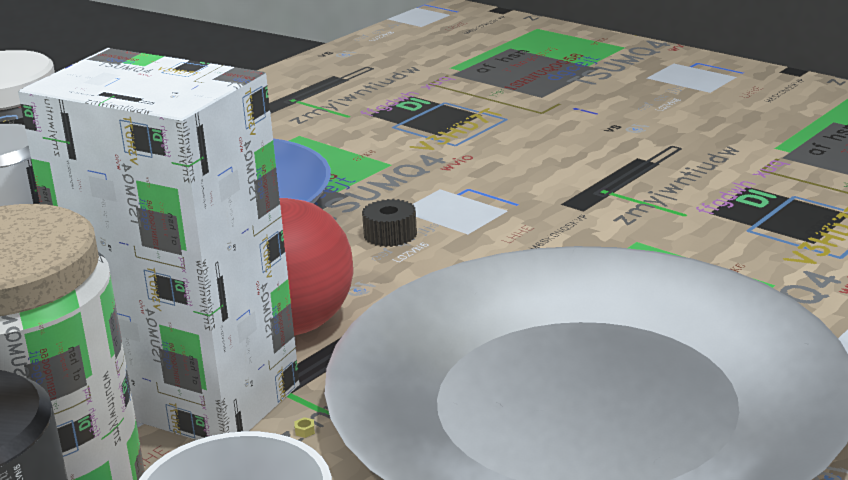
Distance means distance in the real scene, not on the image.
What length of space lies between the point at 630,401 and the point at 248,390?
192mm

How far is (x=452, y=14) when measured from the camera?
1.273 m

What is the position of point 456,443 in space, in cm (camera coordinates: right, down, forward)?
(1.6, 9.9, 65.7)

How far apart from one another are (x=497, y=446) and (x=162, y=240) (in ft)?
0.616

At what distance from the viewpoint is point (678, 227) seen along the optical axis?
0.859m

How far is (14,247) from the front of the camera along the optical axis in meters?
0.563

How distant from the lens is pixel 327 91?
110.6cm

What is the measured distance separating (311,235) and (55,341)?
203mm

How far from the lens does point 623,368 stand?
709 mm

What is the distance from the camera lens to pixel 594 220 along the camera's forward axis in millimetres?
873

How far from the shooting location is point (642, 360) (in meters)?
0.715

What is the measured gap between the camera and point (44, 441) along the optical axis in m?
0.505

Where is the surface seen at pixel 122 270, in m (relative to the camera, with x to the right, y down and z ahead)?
(-0.145, 0.015, 0.648)

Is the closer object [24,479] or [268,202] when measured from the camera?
[24,479]

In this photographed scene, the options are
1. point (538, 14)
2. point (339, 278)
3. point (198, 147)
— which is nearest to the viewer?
point (198, 147)

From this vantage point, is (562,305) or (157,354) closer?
(157,354)

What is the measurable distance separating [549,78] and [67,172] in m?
0.553
